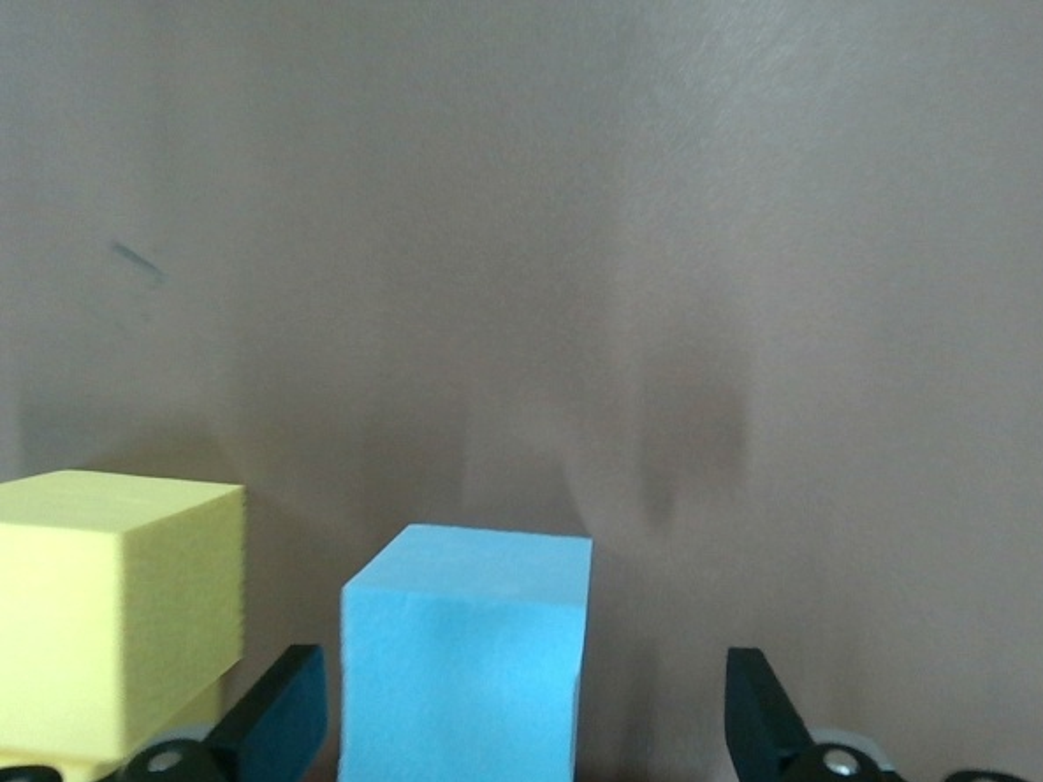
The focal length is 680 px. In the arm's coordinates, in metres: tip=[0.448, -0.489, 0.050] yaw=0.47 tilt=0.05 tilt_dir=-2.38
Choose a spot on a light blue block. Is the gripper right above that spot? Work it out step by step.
Light blue block: at (461, 675)
Going straight down, the gripper lands at: (525, 686)
Error right in the image ≈ -0.014 m
Error up in the image ≈ 0.006 m
Image right, in the arm's axes = (cos(yaw), sin(yaw)) = (cos(0.47), sin(0.47)) = (0.892, 0.453)
Image up, in the arm's axes = (-sin(yaw), cos(yaw)) = (-0.453, 0.892)
Move = error right × image right + error up × image up = -0.014 × (0.892, 0.453) + 0.006 × (-0.453, 0.892) = (-0.015, -0.001) m
Target = tip + move = (0.448, -0.489) + (-0.015, -0.001) = (0.433, -0.490) m
Distance to move = √((-0.015)² + (-0.001)²) = 0.015 m
Lined up (within 0.02 m)? 0.015 < 0.02, so yes
